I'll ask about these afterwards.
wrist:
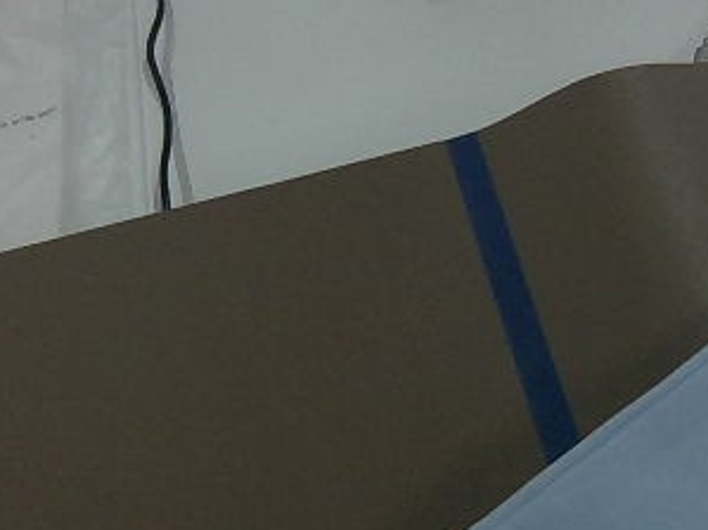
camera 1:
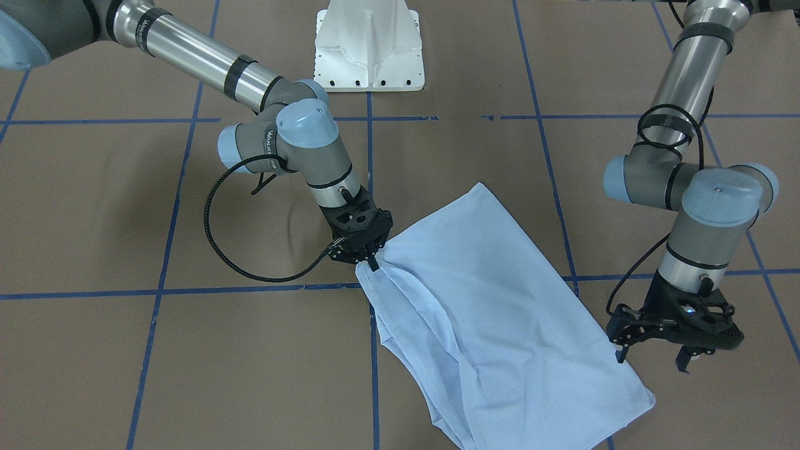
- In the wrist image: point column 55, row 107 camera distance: 539 mm
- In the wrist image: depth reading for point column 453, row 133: 491 mm
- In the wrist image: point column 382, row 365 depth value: 308 mm
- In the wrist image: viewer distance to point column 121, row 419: 313 mm
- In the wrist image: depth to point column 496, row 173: 337 mm
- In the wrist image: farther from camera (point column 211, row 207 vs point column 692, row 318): point column 211, row 207
